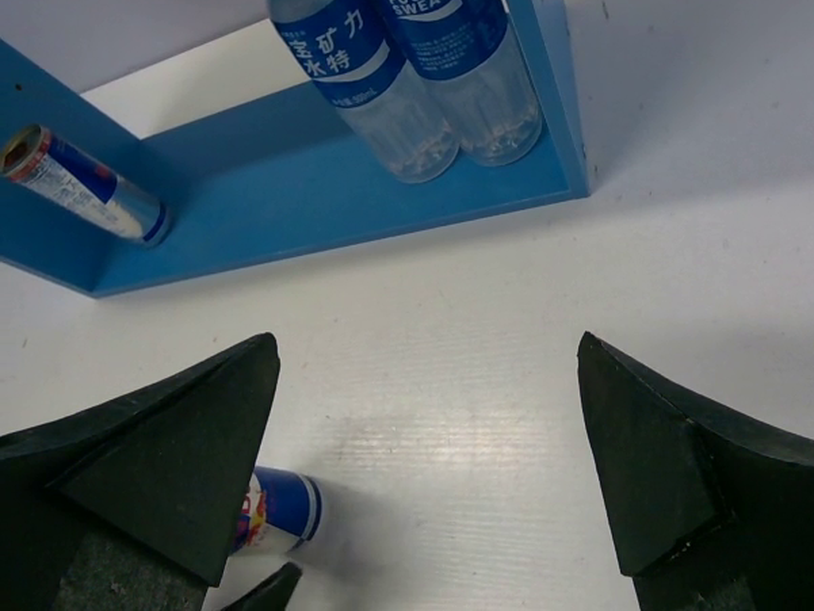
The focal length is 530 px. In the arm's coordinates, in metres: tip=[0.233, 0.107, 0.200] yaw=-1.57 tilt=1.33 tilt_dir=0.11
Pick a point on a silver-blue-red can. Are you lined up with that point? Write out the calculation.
Silver-blue-red can: pixel (37, 160)
Where the gripper would land, going straight down: (571, 444)
Gap right in the picture ≈ -0.376 m
Gap up in the picture ≈ 0.218 m
Picture right, in the arm's axes = (cos(yaw), sin(yaw)) = (cos(-1.57), sin(-1.57)) = (0.001, -1.000)
Picture up, in the arm's axes = (-sin(yaw), cos(yaw)) = (1.000, 0.001)
Move = gap right × picture right + gap up × picture up = -0.376 × (0.001, -1.000) + 0.218 × (1.000, 0.001) = (0.218, 0.376) m
Target = tip + move = (0.233, 0.107) + (0.218, 0.376) = (0.451, 0.483) m
Length of the move = √(0.218² + 0.376²) = 0.435 m
Lined up (within 0.02 m)? 0.435 ≥ 0.02, so no
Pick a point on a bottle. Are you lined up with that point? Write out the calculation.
Bottle: pixel (323, 14)
Where the gripper would land, going straight down: (571, 444)
Gap right in the picture ≈ -0.081 m
Gap up in the picture ≈ 0.209 m
Picture right, in the arm's axes = (cos(yaw), sin(yaw)) = (cos(-1.57), sin(-1.57)) = (0.001, -1.000)
Picture up, in the arm's axes = (-sin(yaw), cos(yaw)) = (1.000, 0.001)
Move = gap right × picture right + gap up × picture up = -0.081 × (0.001, -1.000) + 0.209 × (1.000, 0.001) = (0.209, 0.081) m
Target = tip + move = (0.233, 0.107) + (0.209, 0.081) = (0.442, 0.188) m
Length of the move = √(0.209² + 0.081²) = 0.224 m
Lined up (within 0.02 m)? 0.224 ≥ 0.02, so no
